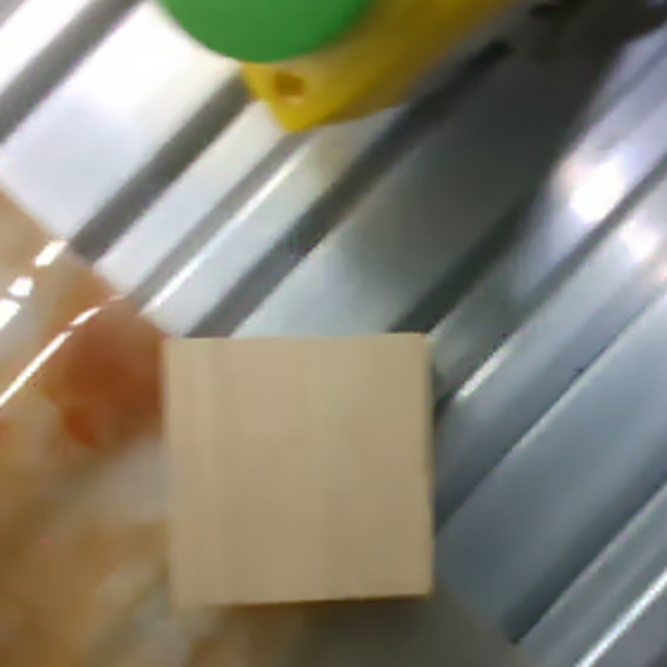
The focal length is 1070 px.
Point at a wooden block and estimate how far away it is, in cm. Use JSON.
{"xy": [296, 410], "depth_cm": 24.0}
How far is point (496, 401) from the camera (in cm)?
30.5
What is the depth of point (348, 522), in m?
0.241
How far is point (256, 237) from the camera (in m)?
0.299
